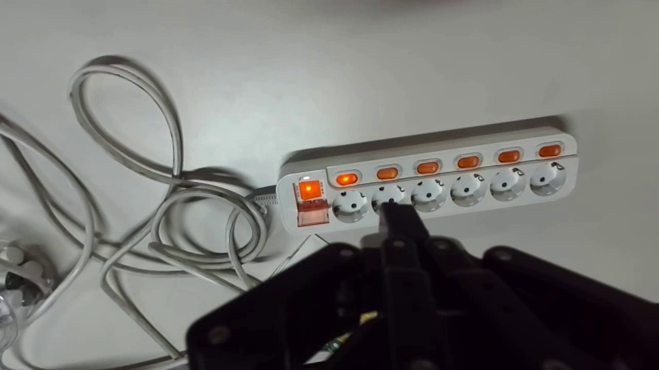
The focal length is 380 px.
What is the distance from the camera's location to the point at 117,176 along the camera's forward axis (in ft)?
1.364

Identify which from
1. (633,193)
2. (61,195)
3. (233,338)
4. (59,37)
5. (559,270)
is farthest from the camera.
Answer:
(633,193)

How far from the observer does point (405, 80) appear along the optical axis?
1.276 ft

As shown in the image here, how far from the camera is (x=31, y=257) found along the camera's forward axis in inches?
17.72

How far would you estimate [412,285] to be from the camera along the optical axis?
0.319 feet

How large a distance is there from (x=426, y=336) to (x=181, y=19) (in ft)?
1.215

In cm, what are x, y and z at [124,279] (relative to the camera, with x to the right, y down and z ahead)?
(-25.8, 11.5, 47.0)

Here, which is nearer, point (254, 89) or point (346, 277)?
point (346, 277)

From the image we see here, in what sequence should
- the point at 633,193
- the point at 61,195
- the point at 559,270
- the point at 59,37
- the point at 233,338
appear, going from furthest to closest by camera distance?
the point at 633,193, the point at 61,195, the point at 59,37, the point at 559,270, the point at 233,338

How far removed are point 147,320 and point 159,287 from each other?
0.206ft

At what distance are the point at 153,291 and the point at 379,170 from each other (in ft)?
1.068

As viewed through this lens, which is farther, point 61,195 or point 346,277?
point 61,195

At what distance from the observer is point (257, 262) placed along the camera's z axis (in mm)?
469

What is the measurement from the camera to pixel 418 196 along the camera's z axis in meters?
0.415

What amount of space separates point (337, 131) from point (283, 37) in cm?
10.8

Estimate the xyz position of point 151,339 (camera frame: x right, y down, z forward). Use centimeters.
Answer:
(-24.6, 20.9, 51.5)

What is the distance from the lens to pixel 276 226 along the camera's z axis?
450 millimetres

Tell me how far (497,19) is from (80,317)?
0.602 meters

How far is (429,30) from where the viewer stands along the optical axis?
0.369m

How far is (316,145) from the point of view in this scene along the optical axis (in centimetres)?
41.4

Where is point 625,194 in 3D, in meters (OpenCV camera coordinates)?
(0.356, 0.009, 0.458)

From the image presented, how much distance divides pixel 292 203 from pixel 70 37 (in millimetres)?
262

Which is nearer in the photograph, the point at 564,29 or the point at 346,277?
the point at 346,277
